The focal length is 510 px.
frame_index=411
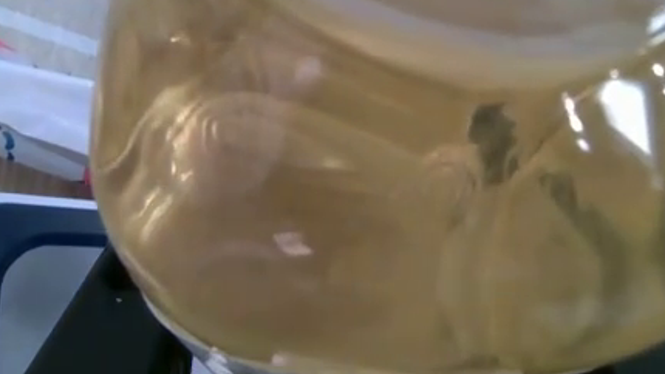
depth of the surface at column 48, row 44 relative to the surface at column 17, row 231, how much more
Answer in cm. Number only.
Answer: 7.9
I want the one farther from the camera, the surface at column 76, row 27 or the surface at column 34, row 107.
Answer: surface at column 76, row 27
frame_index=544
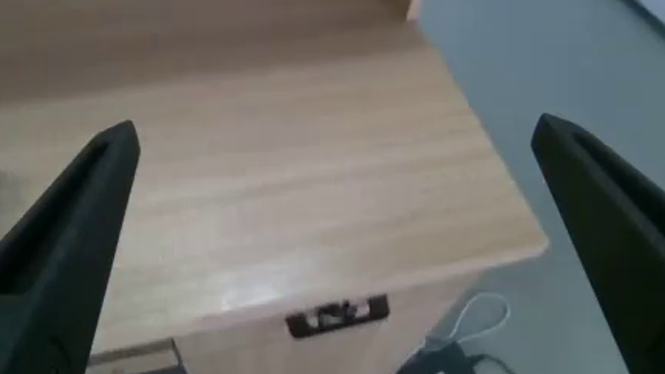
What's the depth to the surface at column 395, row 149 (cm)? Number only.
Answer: 53.9
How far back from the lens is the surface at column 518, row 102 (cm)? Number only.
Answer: 188.4
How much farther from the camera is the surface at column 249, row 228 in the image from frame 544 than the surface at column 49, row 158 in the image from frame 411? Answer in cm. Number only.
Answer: 28.5
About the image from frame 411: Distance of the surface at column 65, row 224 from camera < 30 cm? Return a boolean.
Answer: True
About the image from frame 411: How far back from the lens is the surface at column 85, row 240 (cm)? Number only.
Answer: 14.3
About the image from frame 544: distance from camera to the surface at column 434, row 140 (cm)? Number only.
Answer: 55.5
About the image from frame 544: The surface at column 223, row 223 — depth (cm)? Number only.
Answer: 46.2
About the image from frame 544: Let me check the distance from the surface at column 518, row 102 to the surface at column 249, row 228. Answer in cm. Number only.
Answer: 164.6
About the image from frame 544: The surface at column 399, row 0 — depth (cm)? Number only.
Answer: 68.3
